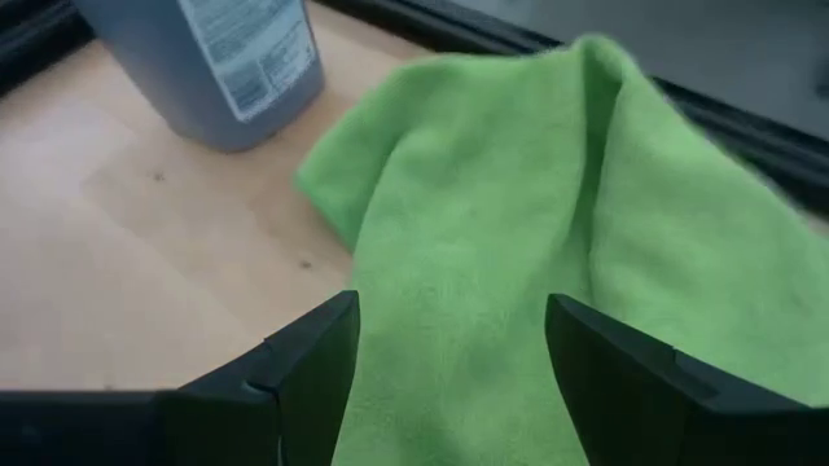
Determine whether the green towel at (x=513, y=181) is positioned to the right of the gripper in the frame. yes
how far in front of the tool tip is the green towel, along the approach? Roughly 10.4 cm.
